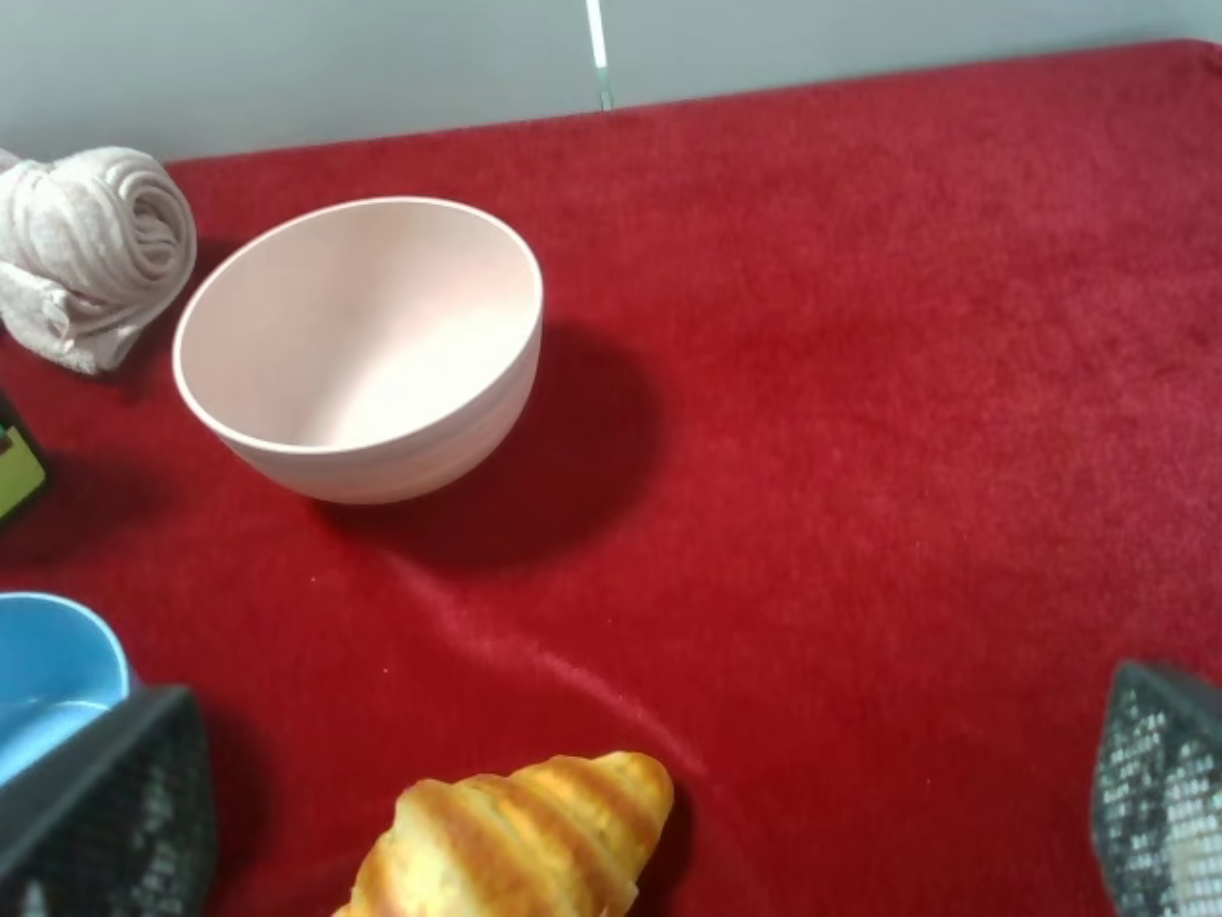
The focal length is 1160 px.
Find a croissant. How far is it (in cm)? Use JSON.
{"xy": [514, 841], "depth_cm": 34.5}
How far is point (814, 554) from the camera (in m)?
0.46
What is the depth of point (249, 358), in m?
0.51
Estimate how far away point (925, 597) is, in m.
0.44
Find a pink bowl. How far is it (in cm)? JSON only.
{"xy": [356, 342], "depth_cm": 54.0}
